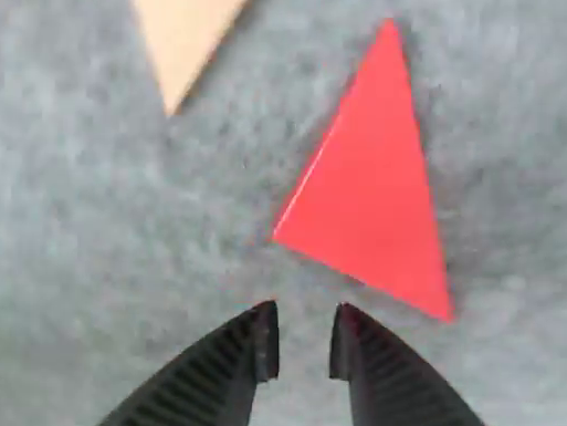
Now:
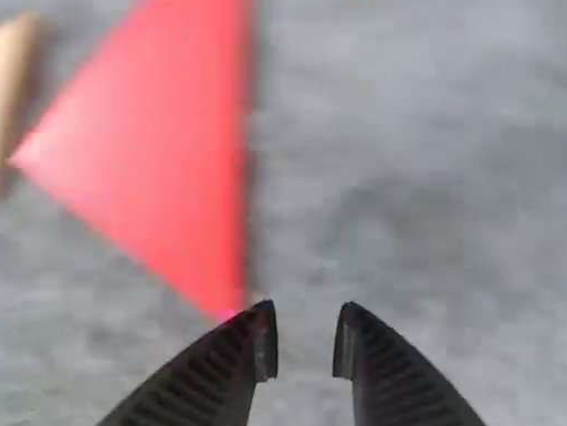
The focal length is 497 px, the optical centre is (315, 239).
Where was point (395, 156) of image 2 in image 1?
[520, 149]
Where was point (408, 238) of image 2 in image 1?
[506, 219]
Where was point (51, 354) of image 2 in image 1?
[179, 250]
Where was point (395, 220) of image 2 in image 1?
[501, 202]
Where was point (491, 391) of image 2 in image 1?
[525, 362]
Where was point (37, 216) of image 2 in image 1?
[215, 127]
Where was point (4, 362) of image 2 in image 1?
[136, 248]
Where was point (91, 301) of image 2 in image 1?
[231, 211]
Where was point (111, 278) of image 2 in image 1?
[256, 195]
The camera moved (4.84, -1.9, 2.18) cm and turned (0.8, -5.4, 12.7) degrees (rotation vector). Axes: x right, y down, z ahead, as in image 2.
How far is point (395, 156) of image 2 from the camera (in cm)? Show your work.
In image 1: (520, 149)
Lens distortion: small
Corrected for the turn = (520, 149) rotated by (-0.8, 5.4, -12.7) degrees = (550, 103)
Shift in x = 550 - 395 = 155 px
Pixels from centre = 550 - 315 = 235 px
Depth = (focal length * move right - pixels from centre * move ahead) / shift = (497 * 4.84 - 235 * 2.18) / 155 = (2405.48 - 512.3) / 155 = 1893.18 / 155 = 12.2 cm
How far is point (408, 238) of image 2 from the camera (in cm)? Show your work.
In image 1: (506, 219)
Lens distortion: small
Corrected for the turn = (506, 219) rotated by (-0.8, 5.4, -12.7) degrees = (552, 177)
Shift in x = 552 - 408 = 144 px
Pixels from centre = 552 - 315 = 237 px
Depth = (focal length * move right - pixels from centre * move ahead) / shift = (497 * 4.84 - 237 * 2.18) / 144 = (2405.48 - 516.66) / 144 = 1888.82 / 144 = 13.1 cm
